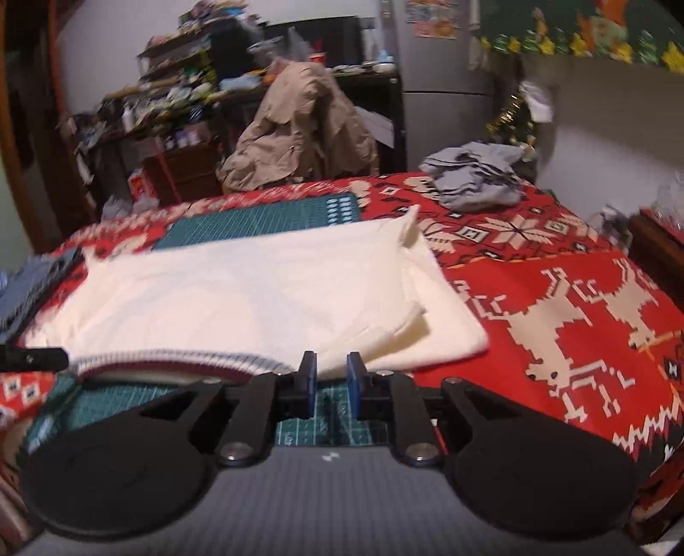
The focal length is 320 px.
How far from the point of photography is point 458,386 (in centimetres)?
8.4

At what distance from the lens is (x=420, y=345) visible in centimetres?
19.9

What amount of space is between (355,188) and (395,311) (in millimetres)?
342

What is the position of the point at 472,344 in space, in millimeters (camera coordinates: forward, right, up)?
(192, 95, -41)

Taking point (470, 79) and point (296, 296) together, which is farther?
point (470, 79)

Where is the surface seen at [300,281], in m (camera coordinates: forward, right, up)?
(0.268, -0.024, 0.001)

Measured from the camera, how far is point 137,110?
5.303 feet

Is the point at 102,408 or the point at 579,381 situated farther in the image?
the point at 102,408

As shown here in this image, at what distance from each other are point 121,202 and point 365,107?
185.0cm

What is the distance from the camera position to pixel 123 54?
5.015ft

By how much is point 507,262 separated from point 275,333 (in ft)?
0.753

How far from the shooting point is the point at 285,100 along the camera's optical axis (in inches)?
38.17

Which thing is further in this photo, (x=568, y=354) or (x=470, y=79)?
(x=470, y=79)

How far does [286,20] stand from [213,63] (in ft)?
1.927

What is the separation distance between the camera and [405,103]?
4.492ft

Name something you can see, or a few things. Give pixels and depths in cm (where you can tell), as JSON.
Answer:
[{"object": "green cutting mat", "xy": [264, 226]}, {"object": "cream knit sweater", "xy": [240, 295], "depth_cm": 26.0}, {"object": "red patterned tablecloth", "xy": [555, 300], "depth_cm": 22.4}, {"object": "loose sleeve", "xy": [397, 329], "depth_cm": 19.9}]

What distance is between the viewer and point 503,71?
3.519ft

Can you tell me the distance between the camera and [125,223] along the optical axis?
1.798 feet
